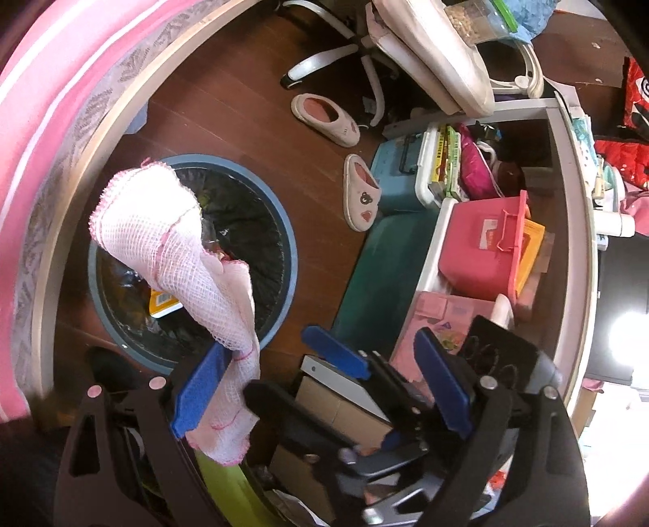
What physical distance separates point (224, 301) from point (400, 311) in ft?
2.11

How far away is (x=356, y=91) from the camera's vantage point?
0.79 m

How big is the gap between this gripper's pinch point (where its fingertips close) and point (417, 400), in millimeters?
88

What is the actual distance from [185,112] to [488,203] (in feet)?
2.58

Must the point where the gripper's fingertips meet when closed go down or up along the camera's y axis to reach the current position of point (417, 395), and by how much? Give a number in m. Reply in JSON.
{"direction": "down", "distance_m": 0.058}

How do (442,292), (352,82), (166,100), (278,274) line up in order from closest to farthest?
1. (278,274)
2. (166,100)
3. (442,292)
4. (352,82)

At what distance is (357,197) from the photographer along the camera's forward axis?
2.576 feet

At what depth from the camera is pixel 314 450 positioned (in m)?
0.08

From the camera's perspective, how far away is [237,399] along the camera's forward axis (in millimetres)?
101

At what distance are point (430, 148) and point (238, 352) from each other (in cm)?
78.7

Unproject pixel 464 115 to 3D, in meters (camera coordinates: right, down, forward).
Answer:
(0.455, -0.477, 0.599)

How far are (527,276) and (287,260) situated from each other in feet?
1.72

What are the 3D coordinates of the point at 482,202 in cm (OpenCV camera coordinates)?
(41.2, -15.9, 53.2)

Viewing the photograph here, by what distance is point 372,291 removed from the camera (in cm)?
78.0

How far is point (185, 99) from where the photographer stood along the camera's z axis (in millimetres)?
449

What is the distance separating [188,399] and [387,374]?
142 millimetres

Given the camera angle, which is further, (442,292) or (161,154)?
(442,292)

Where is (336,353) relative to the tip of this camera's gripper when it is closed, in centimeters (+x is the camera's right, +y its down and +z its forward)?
(1.1, 3.0, 4.3)

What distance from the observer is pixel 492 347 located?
122 millimetres

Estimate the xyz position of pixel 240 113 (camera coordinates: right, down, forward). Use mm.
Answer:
(-217, -401, 551)

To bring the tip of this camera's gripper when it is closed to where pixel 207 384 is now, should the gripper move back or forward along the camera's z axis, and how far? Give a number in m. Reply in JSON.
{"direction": "back", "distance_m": 0.051}

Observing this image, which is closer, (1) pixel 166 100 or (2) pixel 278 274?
(2) pixel 278 274

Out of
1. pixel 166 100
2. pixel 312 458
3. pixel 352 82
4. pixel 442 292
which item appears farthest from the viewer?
pixel 352 82

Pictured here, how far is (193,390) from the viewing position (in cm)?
6.9

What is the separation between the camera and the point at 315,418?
0.09 meters

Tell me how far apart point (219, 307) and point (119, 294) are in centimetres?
27.6

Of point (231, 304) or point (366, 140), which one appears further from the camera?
point (366, 140)
